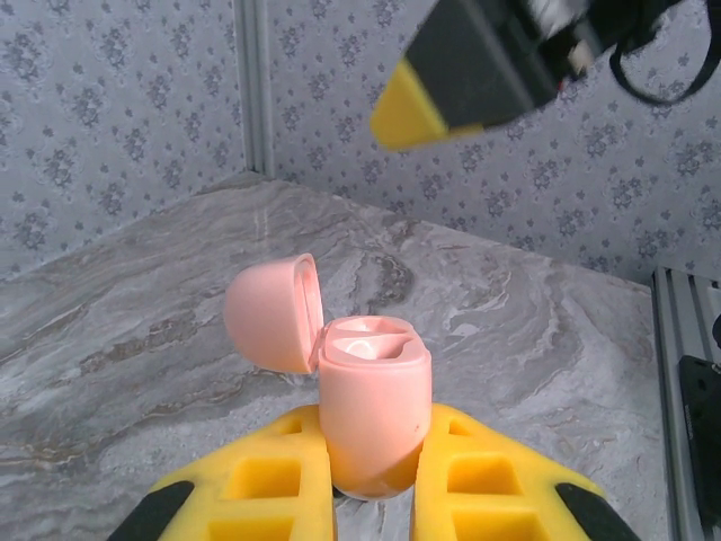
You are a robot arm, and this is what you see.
need distance pixel (220,431) to pixel (540,372)
Measure in centimetres.
Pixel (220,431) and pixel (540,372) are 32.0cm apart.
Ranking pixel (693,60) and pixel (598,25) by distance from the camera, which comes out farther?
Of pixel (693,60) and pixel (598,25), the more distant from the viewpoint is pixel (693,60).
Is the distance from the camera to pixel (540,372) greater than the distance to pixel (513,232)? True or false?
false
